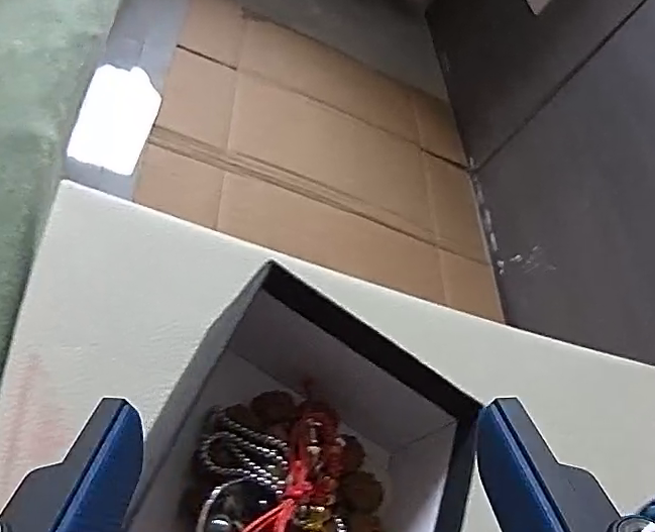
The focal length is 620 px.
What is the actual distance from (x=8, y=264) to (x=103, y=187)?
2.047 ft

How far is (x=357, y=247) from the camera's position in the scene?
3.300 ft

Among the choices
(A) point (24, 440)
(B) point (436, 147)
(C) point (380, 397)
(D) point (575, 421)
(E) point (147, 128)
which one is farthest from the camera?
(B) point (436, 147)

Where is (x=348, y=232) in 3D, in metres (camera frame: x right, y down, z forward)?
(0.035, -0.054, 1.017)

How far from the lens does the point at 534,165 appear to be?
1143 millimetres

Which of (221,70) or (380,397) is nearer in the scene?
(380,397)

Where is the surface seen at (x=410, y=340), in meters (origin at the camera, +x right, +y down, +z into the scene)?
(0.043, 0.038, 0.316)

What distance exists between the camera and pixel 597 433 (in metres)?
0.35

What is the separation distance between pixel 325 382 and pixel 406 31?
1.52m

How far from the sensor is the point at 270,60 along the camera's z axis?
3.879ft

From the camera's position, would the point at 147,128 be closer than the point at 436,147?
Yes

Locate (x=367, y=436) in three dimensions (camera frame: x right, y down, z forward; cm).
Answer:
(1.8, 7.4, 26.2)

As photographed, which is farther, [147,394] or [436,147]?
[436,147]

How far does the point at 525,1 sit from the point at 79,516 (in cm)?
145.2

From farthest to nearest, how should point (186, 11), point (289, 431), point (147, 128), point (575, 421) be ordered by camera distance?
1. point (186, 11)
2. point (147, 128)
3. point (575, 421)
4. point (289, 431)

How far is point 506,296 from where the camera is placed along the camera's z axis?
1120 mm

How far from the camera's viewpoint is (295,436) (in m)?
0.22

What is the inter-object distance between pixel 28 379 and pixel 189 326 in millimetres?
72

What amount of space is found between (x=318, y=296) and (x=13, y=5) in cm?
24.6

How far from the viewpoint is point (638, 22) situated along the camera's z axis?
0.97 meters

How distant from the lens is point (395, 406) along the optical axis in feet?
0.80

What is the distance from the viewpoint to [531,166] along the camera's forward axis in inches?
45.48

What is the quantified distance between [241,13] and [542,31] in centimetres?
64.6
